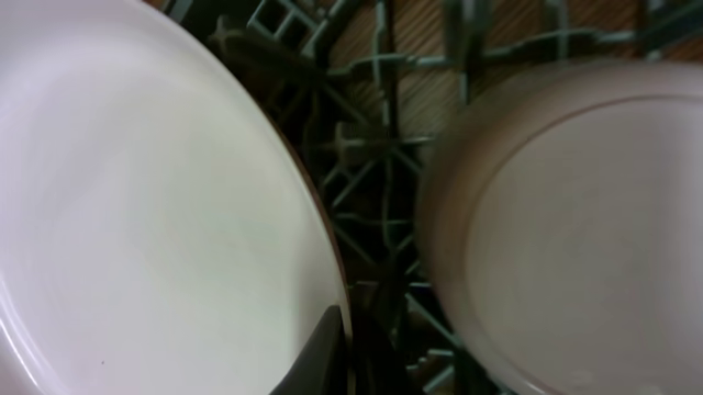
distance from the plate at column 144, row 219 to pixel column 196, row 273 is roughly 2.9 cm
Out of the whitish bowl at column 581, row 219 and the plate at column 144, row 219, closest to the camera is the whitish bowl.
The depth of pixel column 445, row 234 is 10.2 cm.
Pixel column 286, row 24 has a depth from the camera of 19.8 cm.
The camera sees pixel column 143, row 346 at a depth of 14.9 cm.
Of pixel column 196, row 273 and pixel column 616, row 337, the more distant from the viewpoint is pixel column 196, row 273.
Looking through the camera, pixel column 637, row 326 is about 8.9 cm away.
